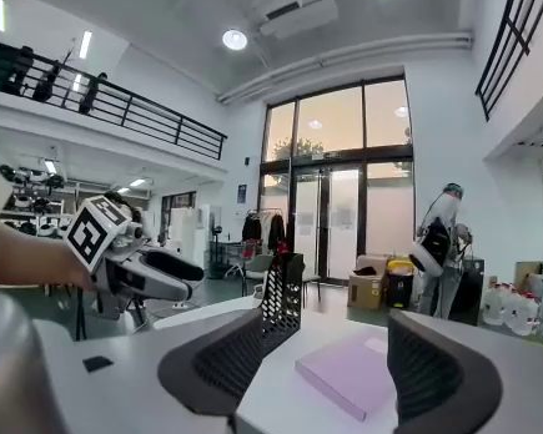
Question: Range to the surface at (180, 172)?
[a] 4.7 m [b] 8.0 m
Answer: [a]

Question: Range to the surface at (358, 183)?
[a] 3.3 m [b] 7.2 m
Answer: [a]

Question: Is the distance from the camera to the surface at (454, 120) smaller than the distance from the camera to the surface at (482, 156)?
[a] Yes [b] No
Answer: [b]

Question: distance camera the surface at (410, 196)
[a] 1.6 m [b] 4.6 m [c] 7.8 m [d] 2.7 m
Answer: [d]

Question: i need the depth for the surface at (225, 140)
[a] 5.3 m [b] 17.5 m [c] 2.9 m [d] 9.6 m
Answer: [a]

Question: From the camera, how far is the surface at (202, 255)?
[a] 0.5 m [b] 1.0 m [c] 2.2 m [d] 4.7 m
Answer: [d]

